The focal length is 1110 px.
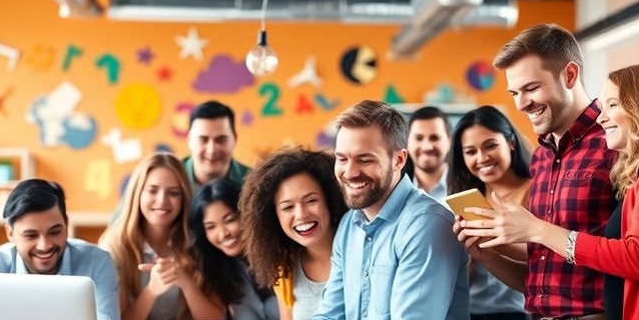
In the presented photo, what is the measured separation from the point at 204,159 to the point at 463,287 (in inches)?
78.4

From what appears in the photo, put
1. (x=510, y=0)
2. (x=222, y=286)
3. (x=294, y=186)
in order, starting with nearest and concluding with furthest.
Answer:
(x=294, y=186), (x=222, y=286), (x=510, y=0)

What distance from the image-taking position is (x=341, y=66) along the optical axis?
1016cm

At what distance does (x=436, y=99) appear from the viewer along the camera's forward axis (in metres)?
10.2

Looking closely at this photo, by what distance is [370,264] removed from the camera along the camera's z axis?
2.82 m

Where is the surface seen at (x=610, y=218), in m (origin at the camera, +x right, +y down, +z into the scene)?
(0.69, 0.14, 2.63)

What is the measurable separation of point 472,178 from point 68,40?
681 cm

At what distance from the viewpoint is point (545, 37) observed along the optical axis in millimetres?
2827

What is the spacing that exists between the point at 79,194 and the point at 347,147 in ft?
24.2

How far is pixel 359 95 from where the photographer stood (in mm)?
10235

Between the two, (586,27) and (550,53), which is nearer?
(550,53)

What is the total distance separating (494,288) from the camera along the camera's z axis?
148 inches

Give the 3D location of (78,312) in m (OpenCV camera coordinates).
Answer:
(-0.50, 0.31, 2.26)

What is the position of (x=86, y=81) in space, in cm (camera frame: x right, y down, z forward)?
(-210, -71, 996)

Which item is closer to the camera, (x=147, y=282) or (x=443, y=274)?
(x=443, y=274)

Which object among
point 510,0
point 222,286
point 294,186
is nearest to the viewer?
point 294,186

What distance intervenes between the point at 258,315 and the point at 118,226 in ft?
2.04

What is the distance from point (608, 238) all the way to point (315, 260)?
0.97 m

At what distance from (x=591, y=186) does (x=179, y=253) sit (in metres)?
1.63

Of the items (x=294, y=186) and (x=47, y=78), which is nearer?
(x=294, y=186)

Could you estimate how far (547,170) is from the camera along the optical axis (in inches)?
116

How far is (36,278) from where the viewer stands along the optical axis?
230cm

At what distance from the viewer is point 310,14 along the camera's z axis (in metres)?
8.60
